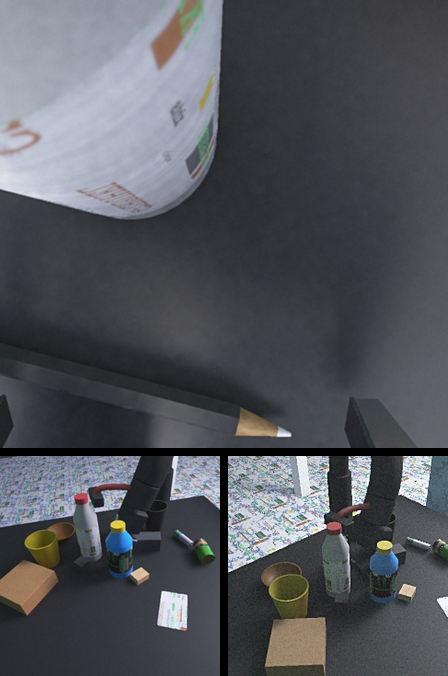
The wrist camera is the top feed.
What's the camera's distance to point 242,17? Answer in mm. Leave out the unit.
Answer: 138
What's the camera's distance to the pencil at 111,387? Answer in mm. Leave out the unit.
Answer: 122
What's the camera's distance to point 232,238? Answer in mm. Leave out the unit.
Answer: 135
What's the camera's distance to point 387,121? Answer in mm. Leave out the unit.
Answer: 138
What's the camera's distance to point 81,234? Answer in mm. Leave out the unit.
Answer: 133
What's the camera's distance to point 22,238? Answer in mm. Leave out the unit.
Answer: 133
